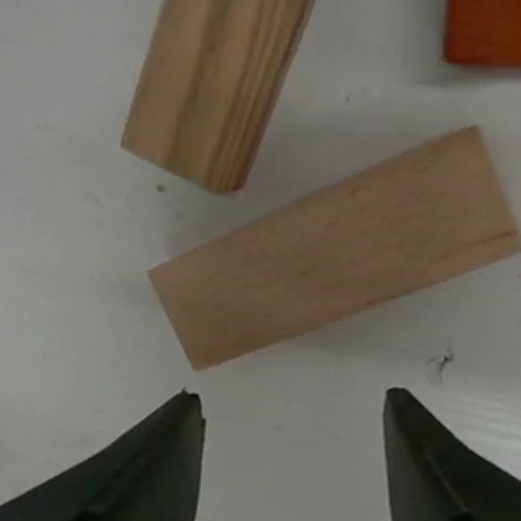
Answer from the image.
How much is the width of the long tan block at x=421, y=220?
About 3.0 cm
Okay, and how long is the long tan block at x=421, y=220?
About 8.8 cm
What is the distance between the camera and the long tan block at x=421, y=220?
About 15.7 cm
